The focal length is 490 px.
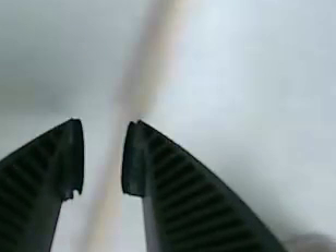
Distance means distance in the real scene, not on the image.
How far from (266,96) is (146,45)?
0.149 ft

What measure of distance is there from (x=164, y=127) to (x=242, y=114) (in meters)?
0.027

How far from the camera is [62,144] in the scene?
119 mm

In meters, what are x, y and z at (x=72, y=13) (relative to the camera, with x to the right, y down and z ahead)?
(-0.026, -0.030, 0.129)

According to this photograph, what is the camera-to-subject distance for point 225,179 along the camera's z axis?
0.160 metres

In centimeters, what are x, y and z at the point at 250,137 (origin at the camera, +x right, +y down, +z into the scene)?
(2.6, 0.3, 16.1)

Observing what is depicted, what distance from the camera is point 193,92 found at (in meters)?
0.150

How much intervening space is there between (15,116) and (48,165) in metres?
0.024

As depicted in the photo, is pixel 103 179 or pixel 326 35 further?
pixel 326 35

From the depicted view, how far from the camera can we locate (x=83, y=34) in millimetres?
131

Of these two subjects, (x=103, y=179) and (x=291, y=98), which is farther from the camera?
(x=291, y=98)

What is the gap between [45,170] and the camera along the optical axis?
0.110m

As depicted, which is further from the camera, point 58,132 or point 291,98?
point 291,98

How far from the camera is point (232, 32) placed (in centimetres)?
15.3

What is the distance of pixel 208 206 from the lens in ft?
0.341

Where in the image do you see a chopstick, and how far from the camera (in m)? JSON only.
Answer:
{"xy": [170, 1], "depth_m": 0.141}

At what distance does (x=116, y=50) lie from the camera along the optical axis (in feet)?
0.446

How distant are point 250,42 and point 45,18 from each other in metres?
0.066
